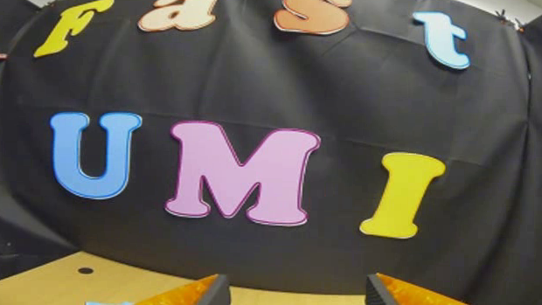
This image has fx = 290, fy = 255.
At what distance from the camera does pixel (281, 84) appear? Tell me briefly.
About 722 mm from the camera.
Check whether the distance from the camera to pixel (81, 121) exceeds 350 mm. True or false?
True
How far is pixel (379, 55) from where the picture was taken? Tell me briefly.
Maybe 697 mm.
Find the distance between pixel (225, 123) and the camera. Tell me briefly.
About 729 mm from the camera.
